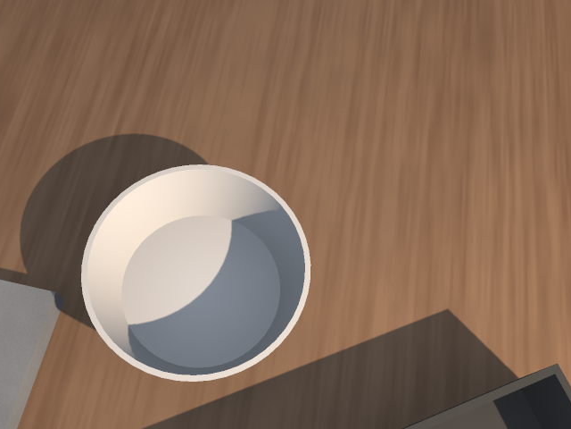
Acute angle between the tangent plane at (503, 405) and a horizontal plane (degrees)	0
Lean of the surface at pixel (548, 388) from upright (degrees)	0
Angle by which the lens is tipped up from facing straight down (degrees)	25
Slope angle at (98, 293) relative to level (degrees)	75
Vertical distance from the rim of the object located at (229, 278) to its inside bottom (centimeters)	3
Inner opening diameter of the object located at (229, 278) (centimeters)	10
